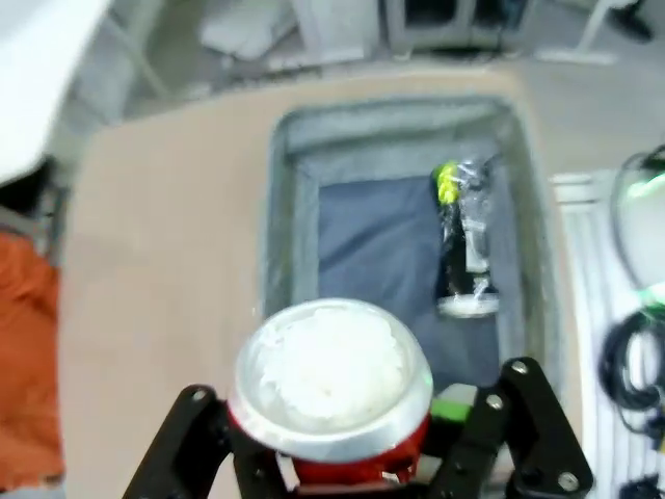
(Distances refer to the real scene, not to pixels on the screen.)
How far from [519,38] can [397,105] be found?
139.6 centimetres

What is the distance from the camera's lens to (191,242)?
390 mm

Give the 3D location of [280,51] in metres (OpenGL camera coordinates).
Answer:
(-0.234, 0.906, -1.500)

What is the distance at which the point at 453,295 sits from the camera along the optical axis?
282 millimetres

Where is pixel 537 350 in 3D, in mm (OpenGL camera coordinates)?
(174, -81, -280)

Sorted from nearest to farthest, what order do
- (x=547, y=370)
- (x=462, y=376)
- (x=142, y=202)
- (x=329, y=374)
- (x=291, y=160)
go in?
(x=329, y=374), (x=547, y=370), (x=462, y=376), (x=291, y=160), (x=142, y=202)

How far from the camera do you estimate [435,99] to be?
0.307 meters

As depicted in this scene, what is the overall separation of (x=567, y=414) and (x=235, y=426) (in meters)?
0.330

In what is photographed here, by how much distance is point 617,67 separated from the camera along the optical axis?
1235 mm

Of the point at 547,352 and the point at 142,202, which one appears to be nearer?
the point at 547,352

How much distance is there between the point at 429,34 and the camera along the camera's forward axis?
1302 millimetres

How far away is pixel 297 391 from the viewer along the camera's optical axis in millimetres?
90

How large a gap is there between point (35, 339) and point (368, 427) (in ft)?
1.986

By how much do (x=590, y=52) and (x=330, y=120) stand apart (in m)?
1.736

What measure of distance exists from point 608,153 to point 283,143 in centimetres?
140.7

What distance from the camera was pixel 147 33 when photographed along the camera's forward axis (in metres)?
1.736

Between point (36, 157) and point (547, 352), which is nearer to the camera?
point (547, 352)

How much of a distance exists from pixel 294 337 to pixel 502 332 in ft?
0.882

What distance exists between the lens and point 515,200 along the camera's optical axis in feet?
1.052

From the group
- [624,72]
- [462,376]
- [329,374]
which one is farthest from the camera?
[624,72]

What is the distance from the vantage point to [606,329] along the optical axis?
0.412 m

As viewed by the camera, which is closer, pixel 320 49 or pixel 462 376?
pixel 462 376

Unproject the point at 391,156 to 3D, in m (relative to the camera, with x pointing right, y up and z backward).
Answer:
(0.058, 0.097, -0.360)
